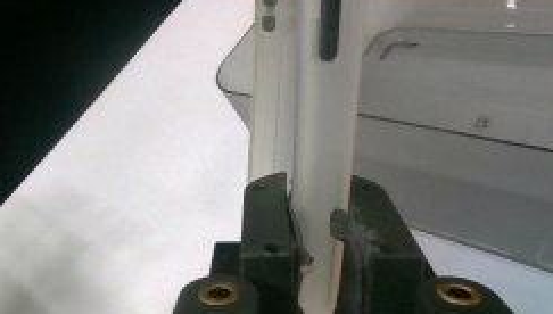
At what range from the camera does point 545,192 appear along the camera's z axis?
19.3 cm

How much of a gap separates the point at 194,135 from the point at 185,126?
0.018 meters

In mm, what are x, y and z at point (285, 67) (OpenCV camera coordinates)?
(3, -30, 168)

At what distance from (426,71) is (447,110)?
0.138 ft

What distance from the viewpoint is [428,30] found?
38.5cm

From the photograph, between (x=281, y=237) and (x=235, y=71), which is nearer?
(x=281, y=237)

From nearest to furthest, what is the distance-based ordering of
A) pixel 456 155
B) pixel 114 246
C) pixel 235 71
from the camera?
pixel 456 155, pixel 235 71, pixel 114 246

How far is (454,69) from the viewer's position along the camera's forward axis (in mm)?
350

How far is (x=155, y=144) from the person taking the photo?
1.432 ft

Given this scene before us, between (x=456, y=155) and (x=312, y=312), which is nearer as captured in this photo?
(x=312, y=312)

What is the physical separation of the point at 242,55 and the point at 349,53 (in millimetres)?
220

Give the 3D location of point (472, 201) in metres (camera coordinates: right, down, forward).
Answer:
(0.089, 0.020, 0.226)

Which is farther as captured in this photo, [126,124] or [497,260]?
[126,124]

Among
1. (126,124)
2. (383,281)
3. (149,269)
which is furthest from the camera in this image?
(126,124)

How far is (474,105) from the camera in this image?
12.73 inches

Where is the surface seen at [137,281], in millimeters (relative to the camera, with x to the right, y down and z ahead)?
(-99, 88, 344)

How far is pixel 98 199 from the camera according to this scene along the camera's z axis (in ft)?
1.379

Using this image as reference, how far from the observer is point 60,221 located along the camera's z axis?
0.423 meters

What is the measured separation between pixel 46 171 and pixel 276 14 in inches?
15.37

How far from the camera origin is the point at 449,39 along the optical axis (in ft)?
1.215

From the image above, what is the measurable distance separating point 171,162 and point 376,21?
20.6 cm

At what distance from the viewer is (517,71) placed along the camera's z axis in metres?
0.327

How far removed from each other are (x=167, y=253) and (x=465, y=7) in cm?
28.7
